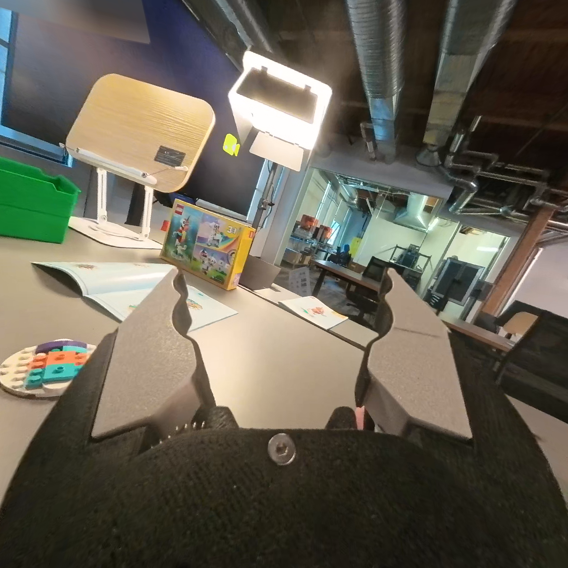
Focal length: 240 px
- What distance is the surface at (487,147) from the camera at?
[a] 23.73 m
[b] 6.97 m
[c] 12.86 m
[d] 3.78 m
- [d]
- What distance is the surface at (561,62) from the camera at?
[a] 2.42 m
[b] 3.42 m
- [a]
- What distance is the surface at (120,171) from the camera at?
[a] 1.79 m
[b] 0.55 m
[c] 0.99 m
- [b]
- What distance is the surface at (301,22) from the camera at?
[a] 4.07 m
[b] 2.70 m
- [b]
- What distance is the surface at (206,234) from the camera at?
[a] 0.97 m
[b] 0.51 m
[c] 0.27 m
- [b]
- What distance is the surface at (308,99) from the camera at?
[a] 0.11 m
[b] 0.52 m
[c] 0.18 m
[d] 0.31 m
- [b]
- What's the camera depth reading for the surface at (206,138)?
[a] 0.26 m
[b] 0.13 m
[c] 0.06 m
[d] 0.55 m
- [d]
